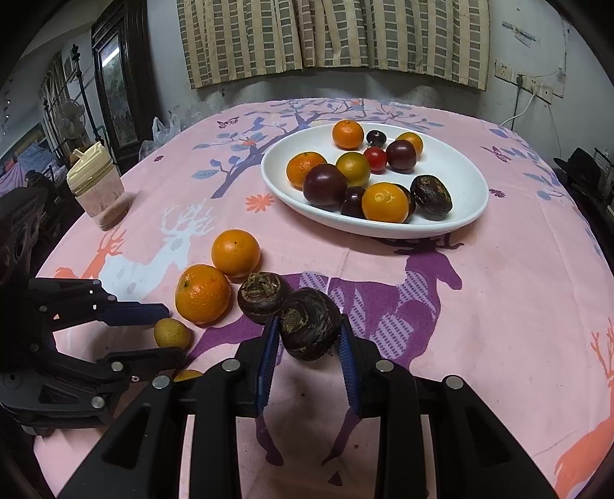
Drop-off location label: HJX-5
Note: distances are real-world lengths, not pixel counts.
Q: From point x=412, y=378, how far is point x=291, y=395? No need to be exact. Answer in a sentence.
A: The 3D distance between point x=412, y=378 and point x=291, y=395 comes to 8 cm.
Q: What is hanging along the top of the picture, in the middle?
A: It is a patterned curtain in beige and dark tones.
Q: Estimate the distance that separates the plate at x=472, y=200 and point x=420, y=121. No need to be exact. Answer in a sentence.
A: The segment joining the plate at x=472, y=200 and point x=420, y=121 has a length of 32 cm.
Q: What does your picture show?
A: It shows a black gripper holding a dark, wrinkled round object over a pink patterned tablecloth, with orange fruit and a white dish of assorted fruit nearby.
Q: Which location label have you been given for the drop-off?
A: The drop-off location label is HJX-5.
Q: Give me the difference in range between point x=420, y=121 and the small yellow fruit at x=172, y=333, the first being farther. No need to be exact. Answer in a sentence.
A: The distance from the camera to point x=420, y=121 minus the distance to the small yellow fruit at x=172, y=333 comes out to 27 cm.
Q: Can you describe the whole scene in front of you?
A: I see a table covered with a pink cloth printed with animals and trees, with a white dish of mixed fruit towards the back. More round fruit lies on the cloth nearby, and my black gripper is holding a dark, wrinkled round item. Behind the table there are curtains, a pale wall with sockets and a dark-framed door or cabinet.
